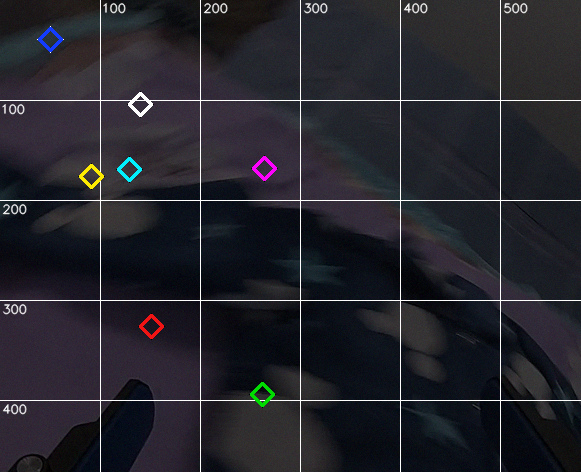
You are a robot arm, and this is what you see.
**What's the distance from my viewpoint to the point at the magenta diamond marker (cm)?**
Along the camera's viewing axis, the point at the magenta diamond marker is 60.1 centimeters out.

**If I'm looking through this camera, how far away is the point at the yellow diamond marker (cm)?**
The estimated depth of the point at the yellow diamond marker from the camera is 33.3 centimeters.

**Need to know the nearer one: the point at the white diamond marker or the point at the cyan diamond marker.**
Out of the point at the white diamond marker and the point at the cyan diamond marker, closest to the camera is the point at the cyan diamond marker.

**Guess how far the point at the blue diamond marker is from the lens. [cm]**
The estimated depth of the point at the blue diamond marker from the camera is 42.9 centimeters.

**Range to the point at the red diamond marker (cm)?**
Seen from the camera, the point at the red diamond marker lies at a depth of 22.8 centimeters.

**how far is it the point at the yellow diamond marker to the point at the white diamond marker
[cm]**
As the crow flies, the point at the yellow diamond marker to the point at the white diamond marker is 20.4 centimeters.

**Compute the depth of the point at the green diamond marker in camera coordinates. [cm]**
The point at the green diamond marker has a depth from the camera of 20.8 centimeters.

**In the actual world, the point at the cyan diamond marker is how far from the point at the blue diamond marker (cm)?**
The actual distance between the point at the cyan diamond marker and the point at the blue diamond marker is close to 28.3 centimeters.

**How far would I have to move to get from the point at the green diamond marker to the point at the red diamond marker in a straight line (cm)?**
The 3D distance between the point at the green diamond marker and the point at the red diamond marker comes to 8.0 centimeters.

